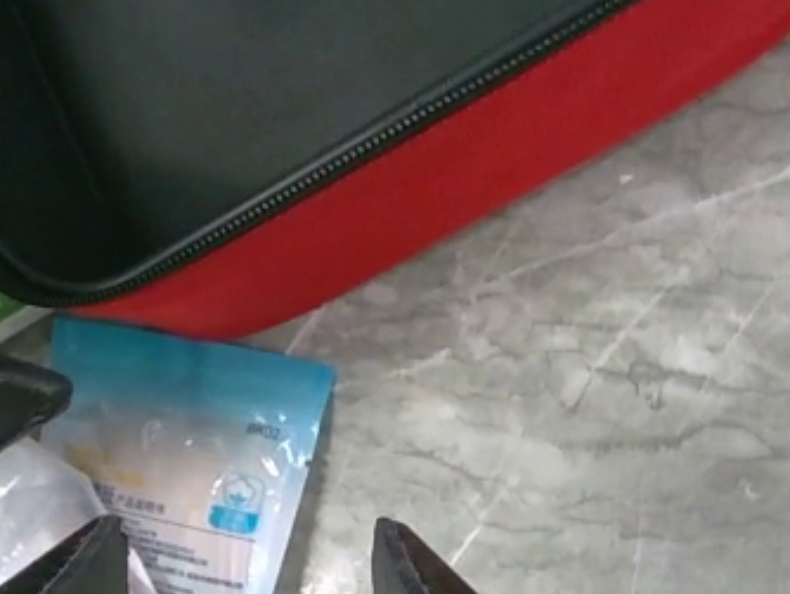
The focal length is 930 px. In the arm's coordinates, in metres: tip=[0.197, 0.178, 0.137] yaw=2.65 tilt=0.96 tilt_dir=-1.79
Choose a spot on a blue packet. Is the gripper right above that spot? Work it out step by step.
Blue packet: at (202, 453)
Spot straight below the gripper: (428, 503)
Error right in the image ≈ -0.067 m
Error up in the image ≈ 0.014 m
Image right, in the arm's axes = (cos(yaw), sin(yaw)) = (cos(2.65), sin(2.65)) = (-0.882, 0.472)
Image up, in the arm's axes = (-sin(yaw), cos(yaw)) = (-0.472, -0.882)
Move = error right * image right + error up * image up = -0.067 * (-0.882, 0.472) + 0.014 * (-0.472, -0.882) = (0.052, -0.044) m
Target = tip + move = (0.197, 0.178) + (0.052, -0.044) = (0.249, 0.134) m
Distance to move = sqrt(0.052^2 + (-0.044)^2) = 0.068 m
Lined up (within 0.02 m)? 0.068 >= 0.02, so no
